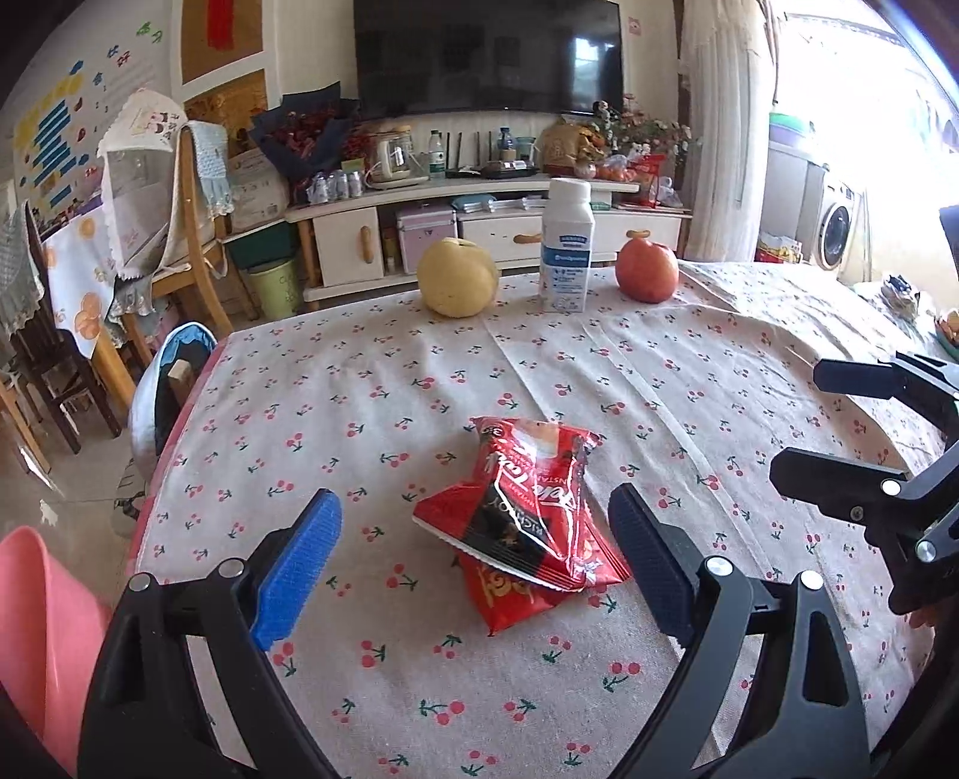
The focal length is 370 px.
Operator: If you removed whichever of the red apple near (647,271) or the yellow pear near (458,283) is further right in the image, which would remain?
Robot: The yellow pear
Operator: After the wrist spins the camera half a turn around its viewing axis, where would the red apple near (647,271) be relative to the yellow pear near (458,283): right or left?
Robot: Left
